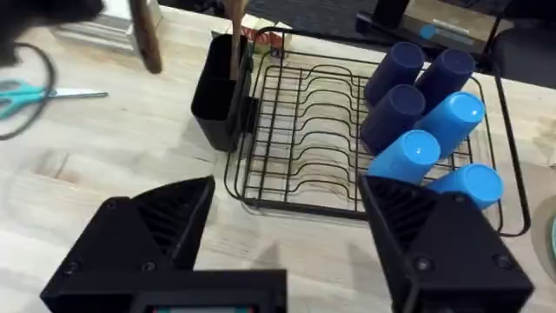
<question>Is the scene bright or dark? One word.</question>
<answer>Bright</answer>
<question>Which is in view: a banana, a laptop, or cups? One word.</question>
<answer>Cups</answer>
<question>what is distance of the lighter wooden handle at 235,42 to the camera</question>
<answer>Roughly 47.3 cm.</answer>
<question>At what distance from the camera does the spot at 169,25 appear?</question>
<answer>Roughly 65.2 cm.</answer>
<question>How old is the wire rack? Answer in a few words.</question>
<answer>Can't tell from the photo</answer>
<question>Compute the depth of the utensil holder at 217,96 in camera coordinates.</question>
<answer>Roughly 48.2 cm.</answer>
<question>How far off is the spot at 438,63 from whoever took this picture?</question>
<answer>Roughly 48.4 cm.</answer>
